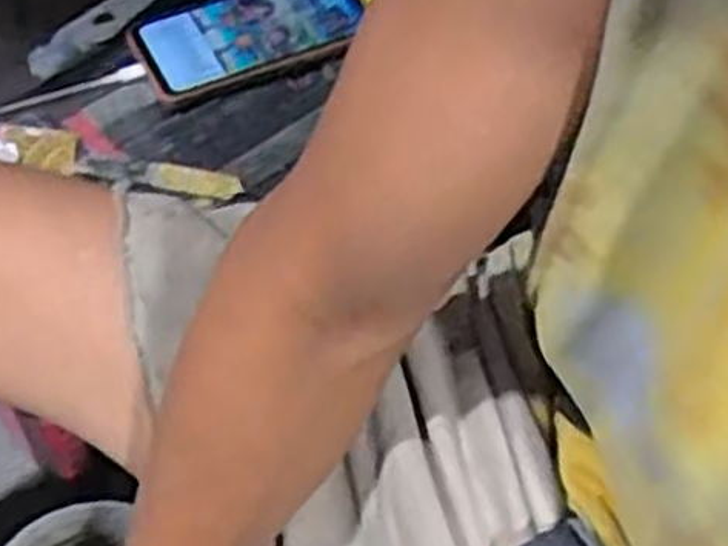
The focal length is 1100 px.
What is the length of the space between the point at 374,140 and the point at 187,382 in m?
0.133

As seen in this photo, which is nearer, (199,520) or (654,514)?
(654,514)

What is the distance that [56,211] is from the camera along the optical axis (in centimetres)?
52.5

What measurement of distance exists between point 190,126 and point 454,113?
1.371ft

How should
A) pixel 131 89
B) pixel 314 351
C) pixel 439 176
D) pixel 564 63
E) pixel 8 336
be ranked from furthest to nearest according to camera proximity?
pixel 131 89, pixel 8 336, pixel 314 351, pixel 439 176, pixel 564 63

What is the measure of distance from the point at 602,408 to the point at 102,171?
1.254ft

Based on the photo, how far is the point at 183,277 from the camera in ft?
1.698

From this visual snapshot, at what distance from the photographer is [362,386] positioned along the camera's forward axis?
1.396 ft

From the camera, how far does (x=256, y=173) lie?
0.691m

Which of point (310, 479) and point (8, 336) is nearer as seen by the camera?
point (310, 479)

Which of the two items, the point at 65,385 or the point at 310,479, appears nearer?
the point at 310,479

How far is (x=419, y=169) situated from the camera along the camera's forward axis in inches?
13.07

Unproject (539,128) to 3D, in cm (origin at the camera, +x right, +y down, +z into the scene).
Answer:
(4.8, -4.0, 31.1)

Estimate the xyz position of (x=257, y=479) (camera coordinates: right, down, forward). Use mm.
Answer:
(-43, 83, 438)

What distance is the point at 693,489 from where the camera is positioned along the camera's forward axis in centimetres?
30.8

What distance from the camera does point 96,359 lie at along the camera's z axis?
0.513 metres

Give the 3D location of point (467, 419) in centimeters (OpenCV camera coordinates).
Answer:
(4.1, 6.0, 45.3)

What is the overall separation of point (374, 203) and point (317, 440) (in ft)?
0.421

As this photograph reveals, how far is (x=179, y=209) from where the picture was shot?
1.762 ft

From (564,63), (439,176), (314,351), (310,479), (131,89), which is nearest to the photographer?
(564,63)

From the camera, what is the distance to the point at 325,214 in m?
0.357

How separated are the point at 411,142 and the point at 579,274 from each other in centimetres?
6.8

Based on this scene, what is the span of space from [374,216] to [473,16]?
0.246 feet
